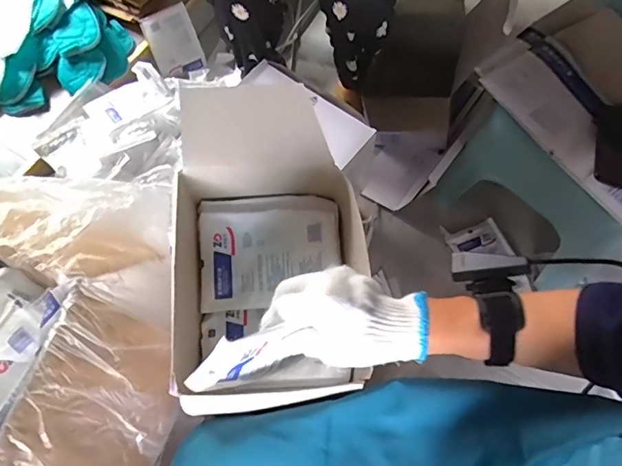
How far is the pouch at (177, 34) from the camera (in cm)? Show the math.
Edge pixels: (162, 10), (188, 72)
True size ≈ 17.8 cm
Apparent size = sqrt((188 - 162)^2 + (72 - 10)^2) = 67 px
Focal length ≈ 470 px
Depth = focal length * true size / apparent size = 470 * 17.8 / 67 = 124.9 cm
